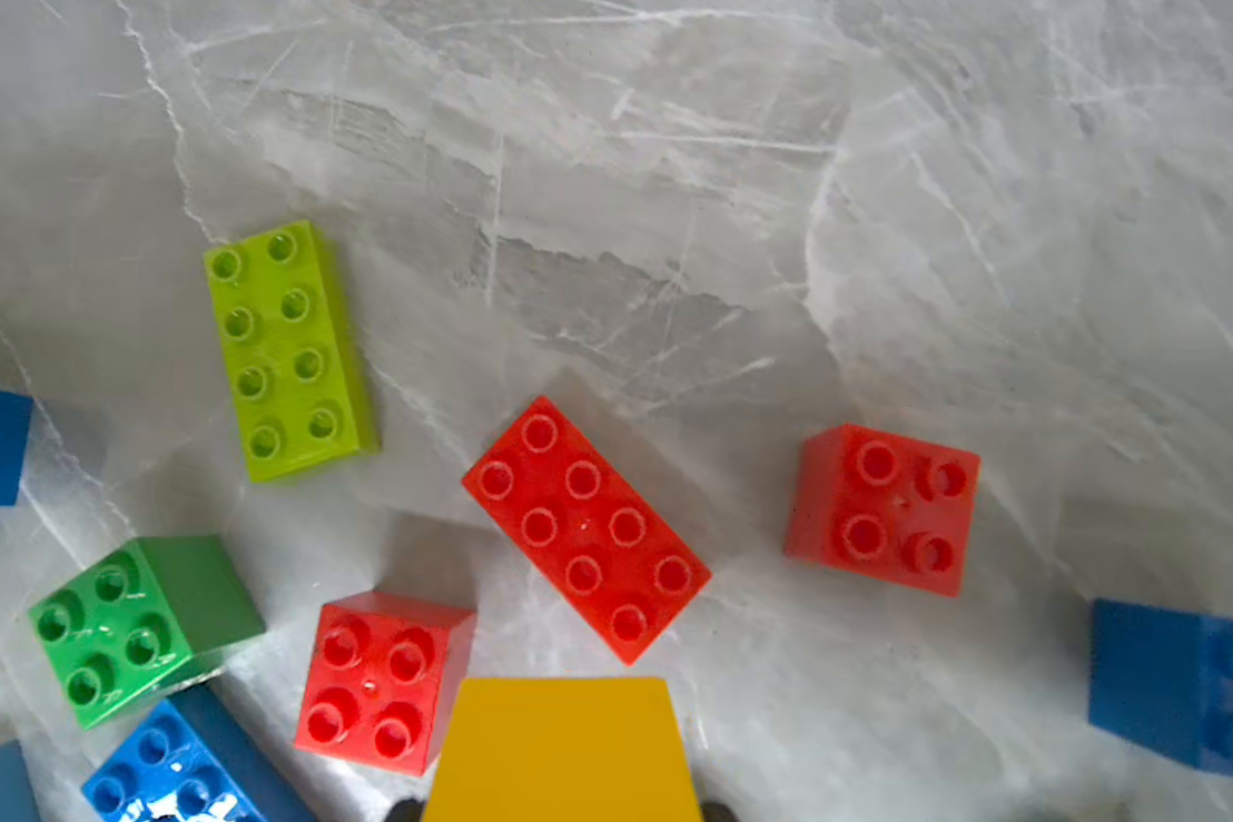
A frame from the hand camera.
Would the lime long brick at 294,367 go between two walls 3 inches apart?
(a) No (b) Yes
(b) Yes
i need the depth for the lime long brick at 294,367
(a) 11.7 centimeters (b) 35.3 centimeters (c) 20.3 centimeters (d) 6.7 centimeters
(c) 20.3 centimeters
